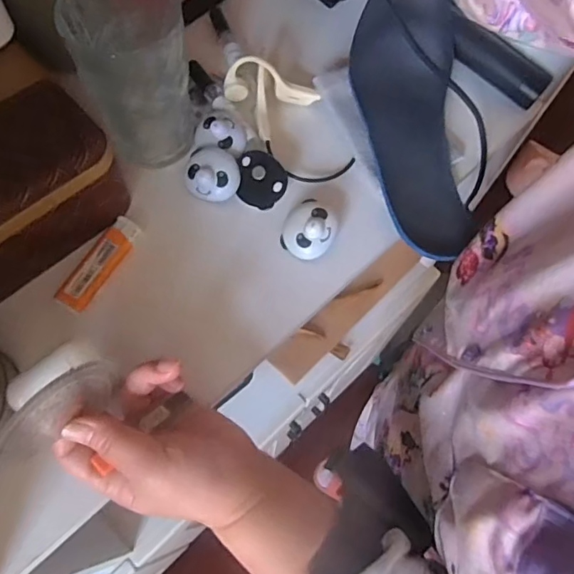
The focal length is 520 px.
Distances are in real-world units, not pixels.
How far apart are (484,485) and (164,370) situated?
0.186m

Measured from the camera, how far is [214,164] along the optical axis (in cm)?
40.7

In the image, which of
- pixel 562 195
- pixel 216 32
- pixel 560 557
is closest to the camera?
pixel 560 557

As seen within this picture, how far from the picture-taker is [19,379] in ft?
1.003

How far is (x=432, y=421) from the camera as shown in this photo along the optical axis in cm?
35.1

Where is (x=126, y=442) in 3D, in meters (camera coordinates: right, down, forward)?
(-0.089, 0.087, 0.290)

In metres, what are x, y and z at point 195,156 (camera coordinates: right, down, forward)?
(-0.073, -0.105, 0.418)

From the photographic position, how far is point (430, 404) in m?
0.358

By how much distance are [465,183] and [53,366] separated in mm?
355

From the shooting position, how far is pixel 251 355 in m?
0.378

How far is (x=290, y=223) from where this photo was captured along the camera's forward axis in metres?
0.404

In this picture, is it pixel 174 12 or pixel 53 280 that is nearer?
pixel 174 12

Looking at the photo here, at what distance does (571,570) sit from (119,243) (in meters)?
0.336

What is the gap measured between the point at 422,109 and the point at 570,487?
0.328 m

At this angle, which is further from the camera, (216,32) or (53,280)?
(216,32)

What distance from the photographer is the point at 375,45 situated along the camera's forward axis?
0.448m

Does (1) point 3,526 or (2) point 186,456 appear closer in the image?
(2) point 186,456

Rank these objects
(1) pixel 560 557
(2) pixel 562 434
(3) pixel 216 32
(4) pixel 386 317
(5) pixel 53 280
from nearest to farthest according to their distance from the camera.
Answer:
(1) pixel 560 557
(2) pixel 562 434
(5) pixel 53 280
(3) pixel 216 32
(4) pixel 386 317

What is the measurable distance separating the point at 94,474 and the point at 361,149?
315mm

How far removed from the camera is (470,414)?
0.987 ft

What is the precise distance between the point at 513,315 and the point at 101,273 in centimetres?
27.9

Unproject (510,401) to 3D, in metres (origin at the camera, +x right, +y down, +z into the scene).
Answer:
(0.115, 0.059, 0.268)

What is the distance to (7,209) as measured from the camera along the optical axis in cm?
32.8
